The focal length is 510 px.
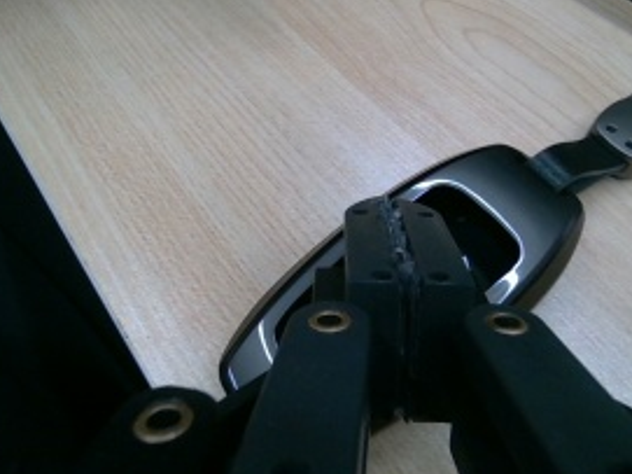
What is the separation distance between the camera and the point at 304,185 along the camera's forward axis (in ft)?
0.452

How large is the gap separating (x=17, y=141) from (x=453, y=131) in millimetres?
127

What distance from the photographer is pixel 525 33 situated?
163 millimetres

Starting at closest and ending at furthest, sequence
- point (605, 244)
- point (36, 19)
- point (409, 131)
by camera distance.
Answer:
point (605, 244), point (409, 131), point (36, 19)

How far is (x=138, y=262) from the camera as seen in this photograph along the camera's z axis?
129mm

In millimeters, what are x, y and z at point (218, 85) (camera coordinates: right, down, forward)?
(-30, -47, 159)

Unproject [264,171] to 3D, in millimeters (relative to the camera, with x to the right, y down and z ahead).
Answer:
(-14, -18, 141)

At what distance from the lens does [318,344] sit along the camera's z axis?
0.066 metres

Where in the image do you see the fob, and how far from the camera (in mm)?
(504,208), 95 mm

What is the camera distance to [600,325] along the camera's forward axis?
0.372ft

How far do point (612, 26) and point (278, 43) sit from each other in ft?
0.370

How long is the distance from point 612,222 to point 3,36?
0.200 meters

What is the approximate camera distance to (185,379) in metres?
0.114

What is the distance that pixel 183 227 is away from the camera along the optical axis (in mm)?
133

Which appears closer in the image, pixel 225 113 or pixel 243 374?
pixel 243 374

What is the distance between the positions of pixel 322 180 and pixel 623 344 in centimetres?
8.3

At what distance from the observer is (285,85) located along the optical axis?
0.157 m

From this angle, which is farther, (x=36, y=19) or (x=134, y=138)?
(x=36, y=19)
